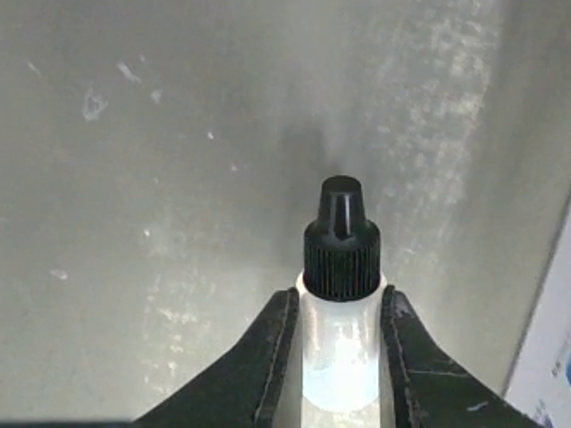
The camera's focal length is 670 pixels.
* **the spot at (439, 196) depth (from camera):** 0.153 metres.
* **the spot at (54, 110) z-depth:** 0.137 metres.
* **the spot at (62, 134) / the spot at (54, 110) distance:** 0.005 metres.
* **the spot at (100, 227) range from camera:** 0.153 metres.
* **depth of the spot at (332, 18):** 0.129 metres.
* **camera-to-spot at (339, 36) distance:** 0.131 metres.
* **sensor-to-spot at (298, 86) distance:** 0.136 metres.
